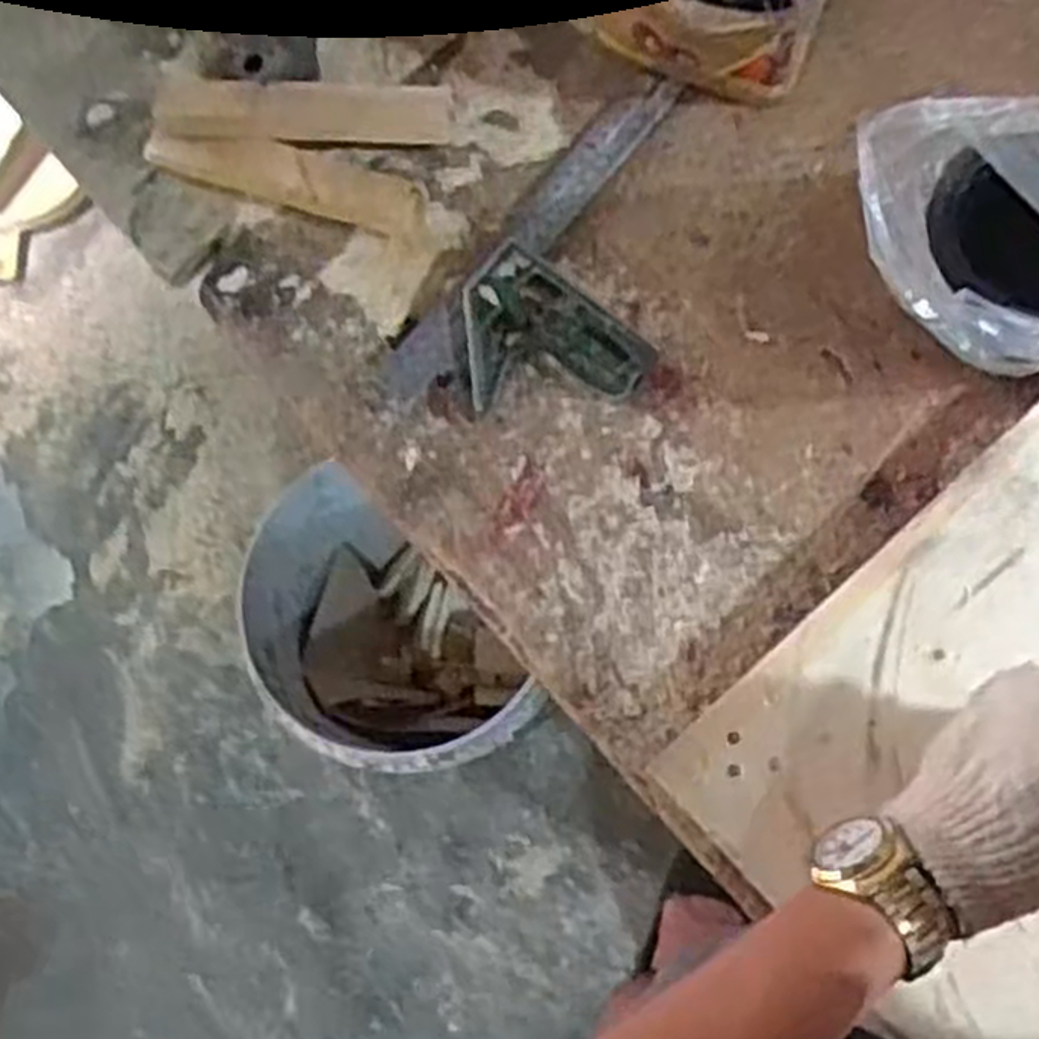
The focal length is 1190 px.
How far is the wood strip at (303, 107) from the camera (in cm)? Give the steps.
Opposite edges: (153, 107), (454, 118)
Actual span ~ 16.0 cm
Apparent span = sqrt((454 - 153)**2 + (118 - 107)**2) = 301 px
Distance = focal length * actual span / apparent span = 1190 * 16.0 / 301 = 63.3 cm
